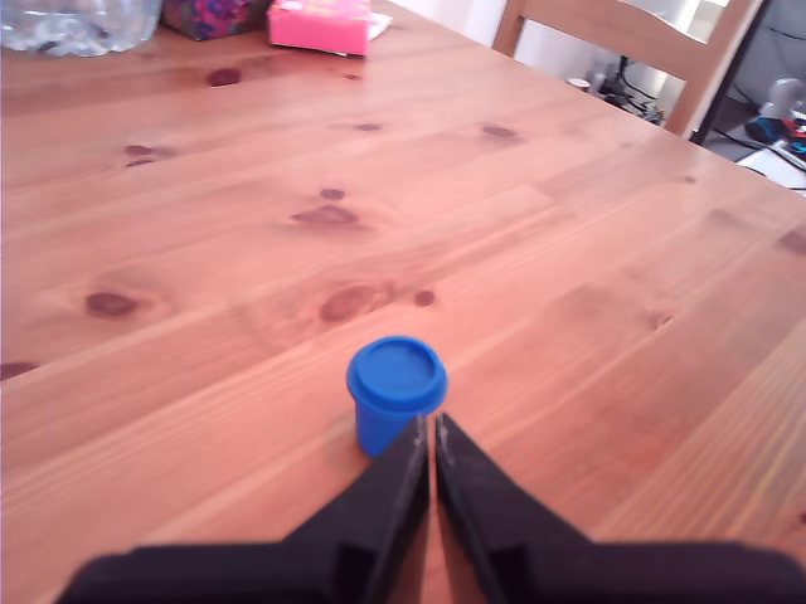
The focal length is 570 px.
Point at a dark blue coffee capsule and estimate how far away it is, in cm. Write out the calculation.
Location: (396, 391)
Opposite edges: (355, 415), (434, 349)
Apparent size = √((434 - 355)² + (415 - 349)²) = 103 px
Real size ≈ 3.7 cm
Depth = focal length · real size / apparent size = 570 · 3.7 / 103 = 20.5 cm
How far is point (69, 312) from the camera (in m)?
0.26
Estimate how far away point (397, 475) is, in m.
0.10
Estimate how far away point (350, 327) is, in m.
0.28
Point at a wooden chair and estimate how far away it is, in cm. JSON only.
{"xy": [630, 34], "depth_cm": 74.4}
